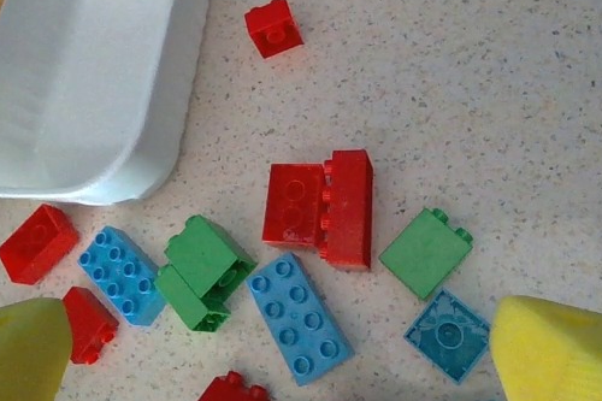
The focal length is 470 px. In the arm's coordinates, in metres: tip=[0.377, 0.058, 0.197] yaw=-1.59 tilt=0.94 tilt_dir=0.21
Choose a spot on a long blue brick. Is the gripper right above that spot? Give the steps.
Long blue brick: pixel (296, 317)
Where the gripper would land: (383, 349)
Offset right in the picture ≈ -0.042 m
Offset up in the picture ≈ 0.016 m
Picture right, in the arm's axes = (cos(yaw), sin(yaw)) = (cos(-1.59), sin(-1.59)) = (-0.019, -1.000)
Picture up, in the arm's axes = (-sin(yaw), cos(yaw)) = (1.000, -0.019)
Move = offset right × picture right + offset up × picture up = -0.042 × (-0.019, -1.000) + 0.016 × (1.000, -0.019) = (0.017, 0.042) m
Goal = tip + move = (0.377, 0.058) + (0.017, 0.042) = (0.394, 0.100) m
Length of the move = √(0.017² + 0.042²) = 0.045 m
Lined up (within 0.02 m)? 0.045 ≥ 0.02, so no
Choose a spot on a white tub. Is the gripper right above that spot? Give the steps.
White tub: pixel (187, 57)
Where the gripper would land: (383, 349)
Offset right in the picture ≈ -0.116 m
Offset up in the picture ≈ 0.197 m
Picture right, in the arm's axes = (cos(yaw), sin(yaw)) = (cos(-1.59), sin(-1.59)) = (-0.019, -1.000)
Picture up, in the arm's axes = (-sin(yaw), cos(yaw)) = (1.000, -0.019)
Move = offset right × picture right + offset up × picture up = -0.116 × (-0.019, -1.000) + 0.197 × (1.000, -0.019) = (0.199, 0.112) m
Goal = tip + move = (0.377, 0.058) + (0.199, 0.112) = (0.576, 0.170) m
Length of the move = √(0.199² + 0.112²) = 0.228 m
Lined up (within 0.02 m)? 0.228 ≥ 0.02, so no
